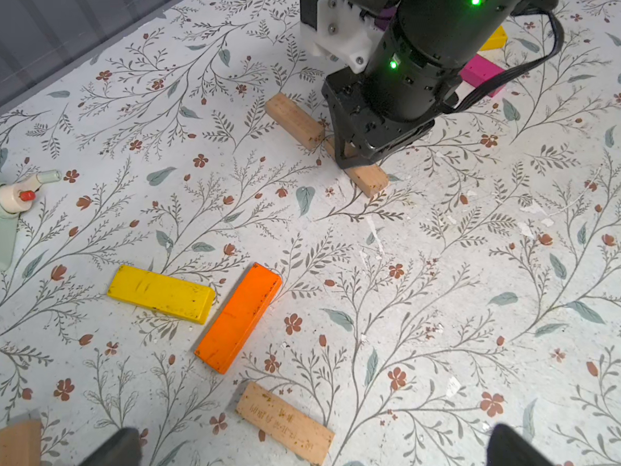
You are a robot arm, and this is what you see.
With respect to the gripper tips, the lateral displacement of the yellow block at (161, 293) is 12.9 cm left.
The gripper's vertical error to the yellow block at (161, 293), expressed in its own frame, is 8.6 cm down.
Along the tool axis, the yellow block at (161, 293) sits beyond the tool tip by 19.2 cm.
